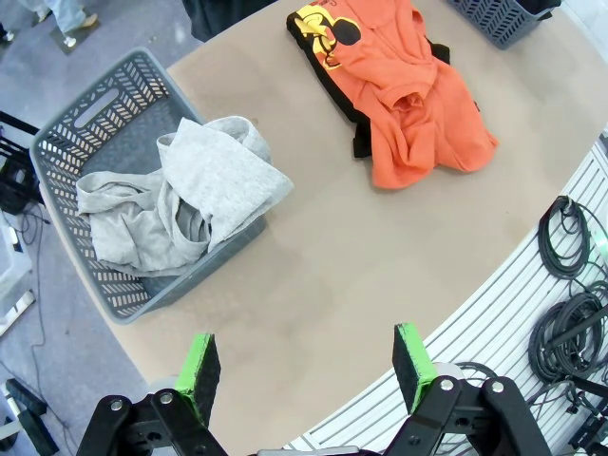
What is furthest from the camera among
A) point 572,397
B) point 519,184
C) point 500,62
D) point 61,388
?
point 61,388

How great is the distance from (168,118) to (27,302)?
59.64 inches

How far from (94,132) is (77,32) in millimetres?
1847

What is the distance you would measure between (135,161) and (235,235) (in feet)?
0.86

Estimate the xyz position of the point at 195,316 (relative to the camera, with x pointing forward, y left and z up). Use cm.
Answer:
(46.1, 15.4, -12.4)

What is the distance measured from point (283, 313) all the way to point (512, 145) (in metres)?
0.46

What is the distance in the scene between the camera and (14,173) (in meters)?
1.41

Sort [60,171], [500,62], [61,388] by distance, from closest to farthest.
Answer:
[60,171] → [500,62] → [61,388]

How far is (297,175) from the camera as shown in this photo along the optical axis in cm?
48.9

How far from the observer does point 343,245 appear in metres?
0.47

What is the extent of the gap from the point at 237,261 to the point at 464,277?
0.33 metres

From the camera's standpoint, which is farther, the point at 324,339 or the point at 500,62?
the point at 500,62

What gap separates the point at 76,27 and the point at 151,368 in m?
2.07

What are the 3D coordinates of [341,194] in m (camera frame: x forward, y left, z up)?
(0.485, -0.054, 0.050)

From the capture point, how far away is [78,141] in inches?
17.29

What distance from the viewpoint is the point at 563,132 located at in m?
0.51

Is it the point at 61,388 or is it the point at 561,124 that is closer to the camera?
the point at 561,124

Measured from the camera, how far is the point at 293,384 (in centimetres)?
44.8

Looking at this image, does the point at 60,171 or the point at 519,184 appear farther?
the point at 519,184

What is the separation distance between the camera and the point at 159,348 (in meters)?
0.45

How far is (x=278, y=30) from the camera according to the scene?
1.725 ft

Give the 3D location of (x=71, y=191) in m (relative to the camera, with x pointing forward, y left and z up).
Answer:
(0.421, 0.339, 0.055)

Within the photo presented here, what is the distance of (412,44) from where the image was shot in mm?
442
